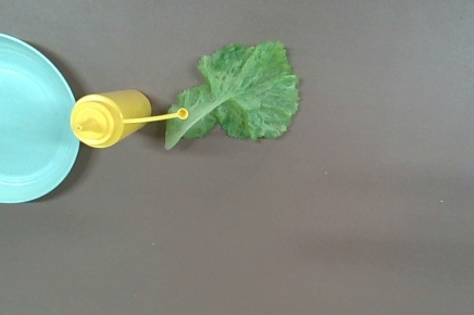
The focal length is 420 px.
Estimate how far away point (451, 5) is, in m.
0.47
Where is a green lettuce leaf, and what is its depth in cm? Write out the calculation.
Position in the image: (248, 96)
Edges: (178, 98), (297, 87)
Size in pixels = sqrt((297 - 178)**2 + (98 - 87)**2) = 120 px
True size ~ 13.8 cm
Distance = focal length * true size / size in pixels = 420 * 13.8 / 120 = 48.3 cm
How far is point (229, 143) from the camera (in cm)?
52.0
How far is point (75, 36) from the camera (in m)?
0.48
